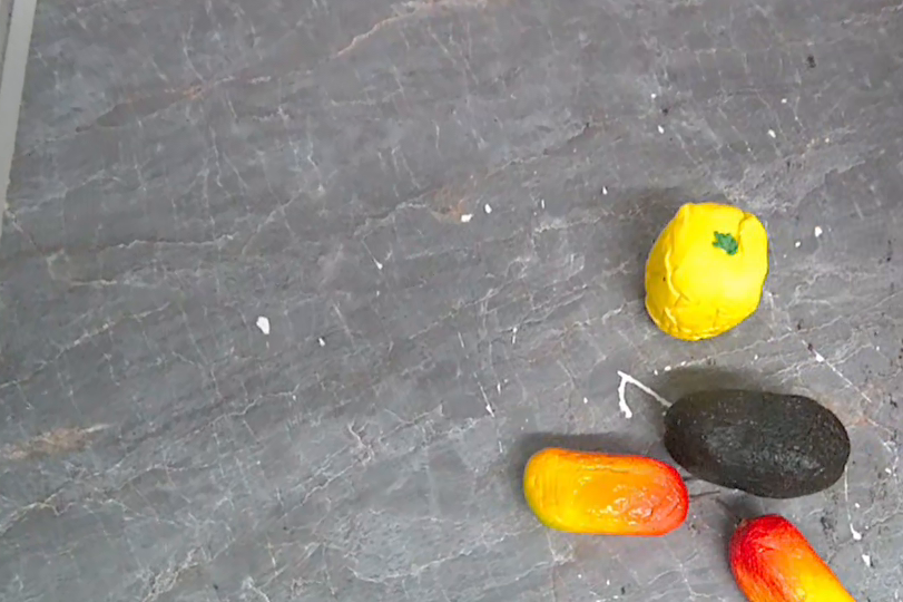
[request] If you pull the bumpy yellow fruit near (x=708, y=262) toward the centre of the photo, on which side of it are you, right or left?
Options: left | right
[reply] left
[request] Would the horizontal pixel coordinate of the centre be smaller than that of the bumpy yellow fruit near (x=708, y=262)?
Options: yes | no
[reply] yes
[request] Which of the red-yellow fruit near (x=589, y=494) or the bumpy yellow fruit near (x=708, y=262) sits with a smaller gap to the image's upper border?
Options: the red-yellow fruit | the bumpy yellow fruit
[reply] the bumpy yellow fruit
